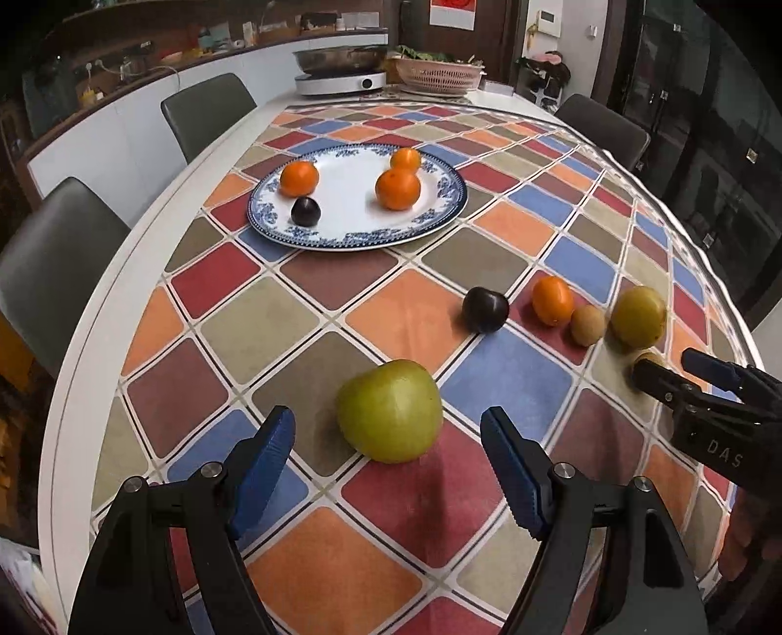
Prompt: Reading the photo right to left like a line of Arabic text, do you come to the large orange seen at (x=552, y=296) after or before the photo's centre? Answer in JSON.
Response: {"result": "before"}

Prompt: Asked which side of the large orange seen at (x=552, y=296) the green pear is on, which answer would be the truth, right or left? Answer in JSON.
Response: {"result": "left"}

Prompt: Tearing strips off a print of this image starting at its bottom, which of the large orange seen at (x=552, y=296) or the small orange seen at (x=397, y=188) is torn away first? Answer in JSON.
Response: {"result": "the large orange"}

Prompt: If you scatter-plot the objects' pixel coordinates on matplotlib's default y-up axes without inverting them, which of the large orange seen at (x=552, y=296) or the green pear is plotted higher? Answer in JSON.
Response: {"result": "the green pear"}

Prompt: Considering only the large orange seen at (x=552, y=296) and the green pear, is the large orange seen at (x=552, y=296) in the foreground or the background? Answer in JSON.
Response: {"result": "the background"}

